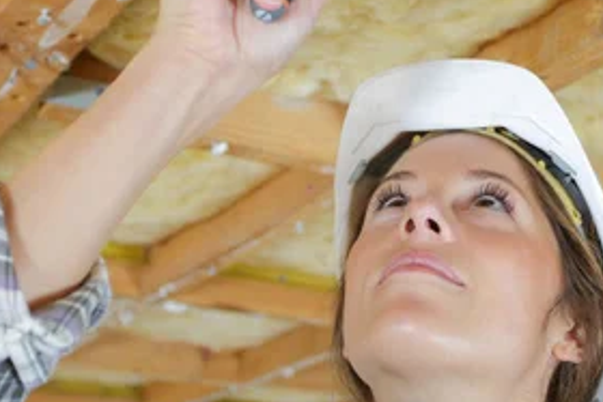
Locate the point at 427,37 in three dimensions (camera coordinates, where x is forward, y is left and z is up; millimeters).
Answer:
(2077, -226, 294)

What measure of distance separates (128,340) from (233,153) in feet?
6.71

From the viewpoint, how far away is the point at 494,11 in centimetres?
199

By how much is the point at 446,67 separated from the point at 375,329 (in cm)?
39

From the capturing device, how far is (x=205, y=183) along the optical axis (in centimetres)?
282

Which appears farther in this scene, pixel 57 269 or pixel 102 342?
pixel 102 342

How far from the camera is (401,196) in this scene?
1269 millimetres

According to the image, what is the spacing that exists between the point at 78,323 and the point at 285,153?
4.92 ft

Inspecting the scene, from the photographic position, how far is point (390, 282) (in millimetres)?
1134

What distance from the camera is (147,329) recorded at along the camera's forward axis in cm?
414

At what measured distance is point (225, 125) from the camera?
2231 millimetres

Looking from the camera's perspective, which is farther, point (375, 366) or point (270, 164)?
point (270, 164)

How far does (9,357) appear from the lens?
810 millimetres

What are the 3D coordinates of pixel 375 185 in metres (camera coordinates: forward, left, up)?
(1.41, -0.09, 0.02)

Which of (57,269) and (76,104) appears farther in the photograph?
(76,104)

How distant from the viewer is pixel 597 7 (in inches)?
73.7

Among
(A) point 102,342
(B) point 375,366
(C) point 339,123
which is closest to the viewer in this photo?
(B) point 375,366

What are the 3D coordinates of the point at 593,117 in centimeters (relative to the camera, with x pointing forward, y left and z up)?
(238, -61, 18)

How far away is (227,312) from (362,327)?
278 centimetres

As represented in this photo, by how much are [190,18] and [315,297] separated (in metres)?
2.73

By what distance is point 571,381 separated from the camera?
1.37 metres

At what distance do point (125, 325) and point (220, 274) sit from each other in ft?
1.92

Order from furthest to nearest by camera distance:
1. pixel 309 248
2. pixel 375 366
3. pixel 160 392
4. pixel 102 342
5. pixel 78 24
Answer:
1. pixel 160 392
2. pixel 102 342
3. pixel 309 248
4. pixel 78 24
5. pixel 375 366
